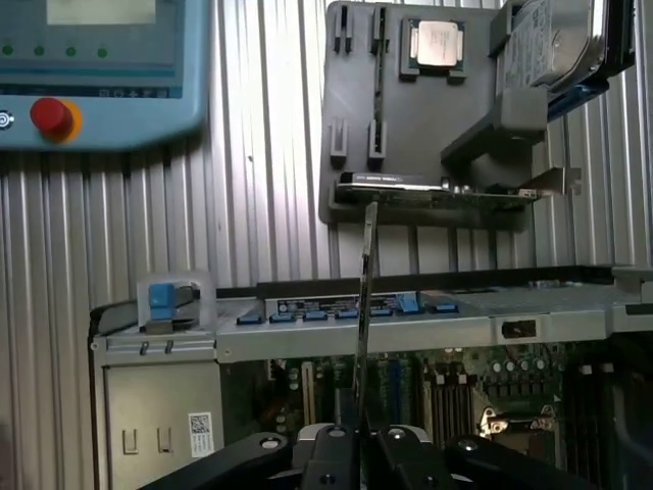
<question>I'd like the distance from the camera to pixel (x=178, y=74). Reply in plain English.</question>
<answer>Looking through the camera, pixel (x=178, y=74) is about 36.3 cm away.</answer>
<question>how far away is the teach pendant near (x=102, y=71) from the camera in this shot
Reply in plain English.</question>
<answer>The camera sees the teach pendant near (x=102, y=71) at a depth of 36.2 cm.</answer>
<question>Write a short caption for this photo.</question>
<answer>A robot gripper works over an open computer chassis beside a tray of spare parts.</answer>
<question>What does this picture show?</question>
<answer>A gripper holds a thin upright part above an open computer chassis, with a grey holder of computer parts and a blue control panel with a red button on a ridged metal surface behind it.</answer>
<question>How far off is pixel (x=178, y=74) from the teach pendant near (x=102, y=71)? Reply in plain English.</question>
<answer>The real-world distance between the teach pendant near (x=102, y=71) and pixel (x=178, y=74) is approximately 6.9 cm.</answer>
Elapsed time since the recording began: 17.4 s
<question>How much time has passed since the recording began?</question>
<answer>17.4 seconds have passed since the recording began.</answer>
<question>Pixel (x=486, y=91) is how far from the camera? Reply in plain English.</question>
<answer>The distance from the camera to pixel (x=486, y=91) comes out to 39.2 cm.</answer>
